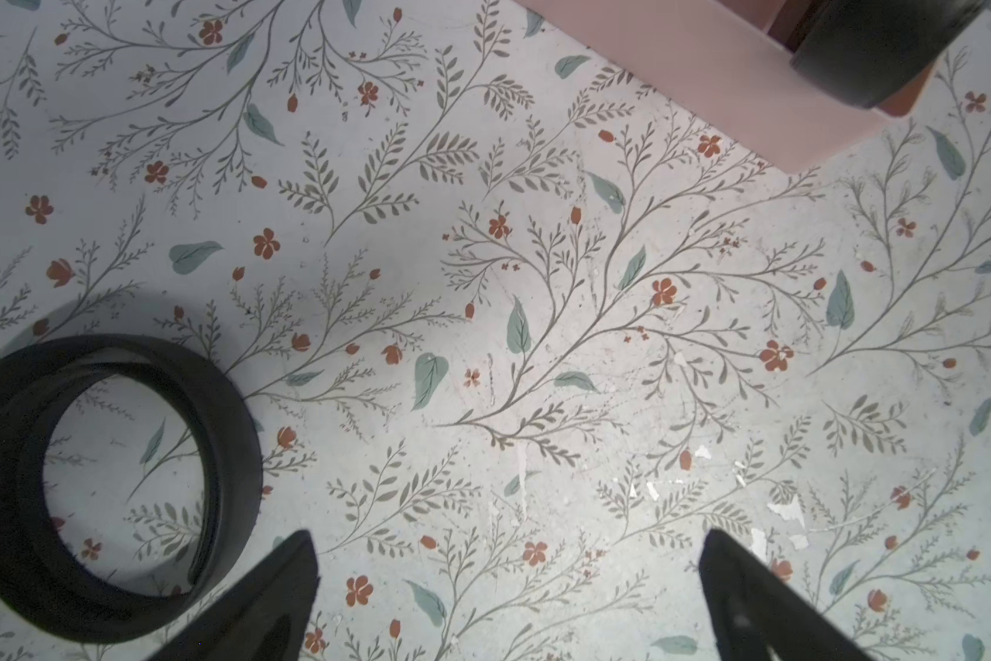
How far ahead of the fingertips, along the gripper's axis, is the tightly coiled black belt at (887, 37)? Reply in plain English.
3.8 inches.

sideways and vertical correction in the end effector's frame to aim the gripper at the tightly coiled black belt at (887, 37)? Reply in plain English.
Move the gripper 5.1 inches right and 4.3 inches up.

